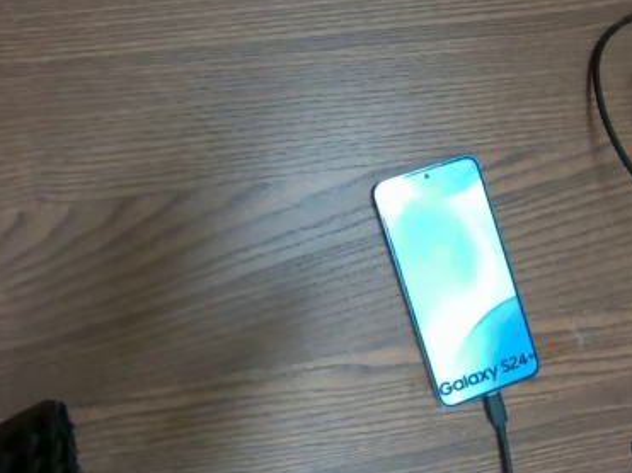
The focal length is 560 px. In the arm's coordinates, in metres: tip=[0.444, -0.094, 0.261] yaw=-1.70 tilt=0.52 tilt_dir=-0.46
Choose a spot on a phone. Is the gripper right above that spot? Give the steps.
Phone: pixel (433, 206)
Spot straight below the gripper: (264, 300)
Gap right in the picture ≈ 0.110 m
Gap up in the picture ≈ 0.064 m
Picture right, in the arm's axes = (cos(yaw), sin(yaw)) = (cos(-1.70), sin(-1.70)) = (-0.129, -0.992)
Picture up, in the arm's axes = (-sin(yaw), cos(yaw)) = (0.992, -0.129)
Move = gap right × picture right + gap up × picture up = 0.110 × (-0.129, -0.992) + 0.064 × (0.992, -0.129) = (0.049, -0.117) m
Target = tip + move = (0.444, -0.094) + (0.049, -0.117) = (0.493, -0.211) m
Distance to move = √(0.049² + (-0.117)²) = 0.127 m
Lined up (within 0.02 m)? 0.127 ≥ 0.02, so no
